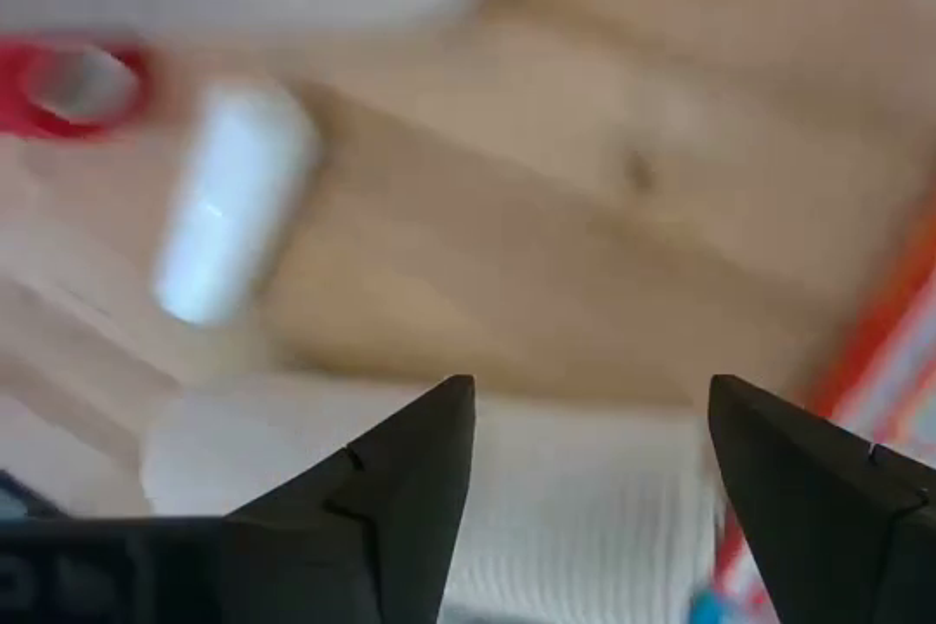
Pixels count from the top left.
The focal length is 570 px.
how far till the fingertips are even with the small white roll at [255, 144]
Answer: 2.3 in
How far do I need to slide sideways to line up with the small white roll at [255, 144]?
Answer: 3.5 in left
